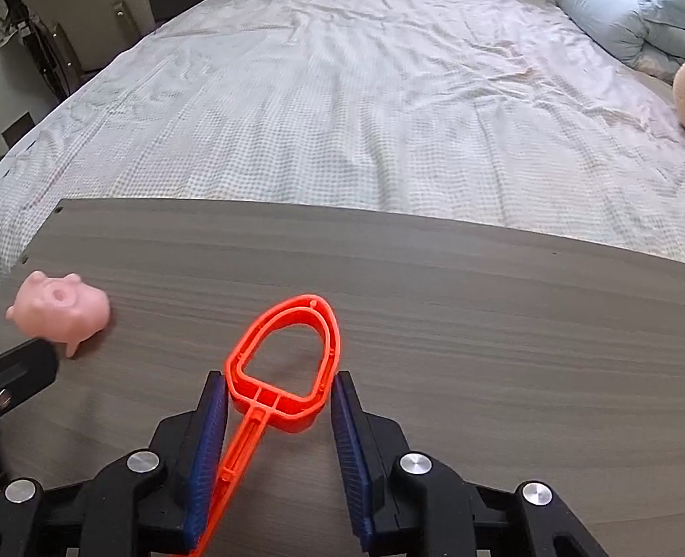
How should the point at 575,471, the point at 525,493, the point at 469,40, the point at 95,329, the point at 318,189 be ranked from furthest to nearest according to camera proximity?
the point at 469,40, the point at 318,189, the point at 95,329, the point at 575,471, the point at 525,493

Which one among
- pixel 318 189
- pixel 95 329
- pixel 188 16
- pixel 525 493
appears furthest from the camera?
pixel 188 16

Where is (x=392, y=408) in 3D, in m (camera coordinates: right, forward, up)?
(0.021, 0.156, -0.051)

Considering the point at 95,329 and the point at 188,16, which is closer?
the point at 95,329

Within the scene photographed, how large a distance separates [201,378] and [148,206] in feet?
0.430

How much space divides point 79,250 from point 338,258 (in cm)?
16.1

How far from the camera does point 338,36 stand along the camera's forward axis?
676 millimetres

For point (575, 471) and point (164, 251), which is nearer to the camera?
point (575, 471)

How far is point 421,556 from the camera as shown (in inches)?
2.13

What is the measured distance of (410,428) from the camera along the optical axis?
0.491 feet

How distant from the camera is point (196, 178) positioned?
0.399m

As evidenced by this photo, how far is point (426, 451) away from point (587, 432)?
7.5 cm

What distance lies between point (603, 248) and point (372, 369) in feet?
0.527

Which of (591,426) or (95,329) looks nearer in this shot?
(591,426)

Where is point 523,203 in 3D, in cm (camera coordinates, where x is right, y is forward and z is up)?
(18.1, 37.3, 7.4)

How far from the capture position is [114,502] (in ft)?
0.185

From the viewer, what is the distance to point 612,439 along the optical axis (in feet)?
0.460

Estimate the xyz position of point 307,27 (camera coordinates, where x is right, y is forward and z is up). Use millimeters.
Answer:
(-53, 724, 516)

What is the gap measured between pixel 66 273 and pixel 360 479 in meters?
0.216

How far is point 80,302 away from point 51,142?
50.3cm

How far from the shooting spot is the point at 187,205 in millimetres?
234

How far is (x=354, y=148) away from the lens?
0.425m

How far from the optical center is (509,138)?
17.51 inches
